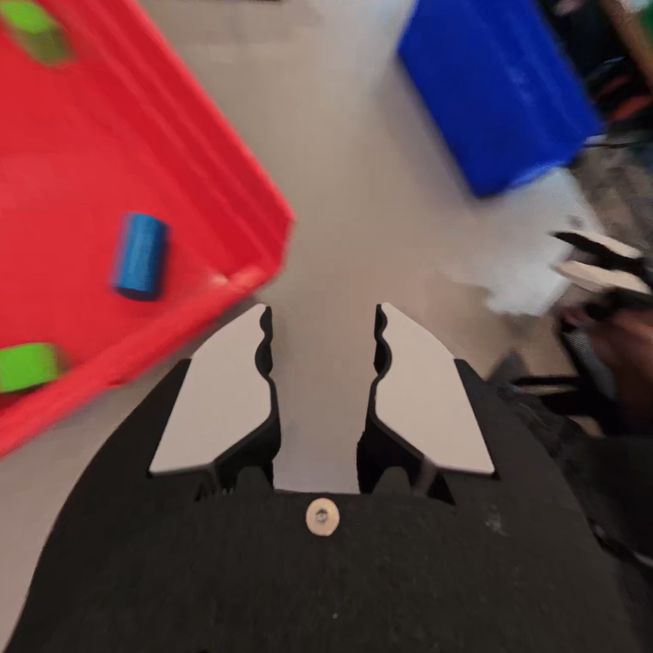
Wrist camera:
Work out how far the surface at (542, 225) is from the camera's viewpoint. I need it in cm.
49.5 cm
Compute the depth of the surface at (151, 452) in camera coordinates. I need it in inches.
2.5 in
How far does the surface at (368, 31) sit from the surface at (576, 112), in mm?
354 mm
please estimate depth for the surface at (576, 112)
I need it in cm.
44.0 cm
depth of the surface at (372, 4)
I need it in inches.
17.1 in
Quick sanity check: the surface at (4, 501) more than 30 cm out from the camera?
no
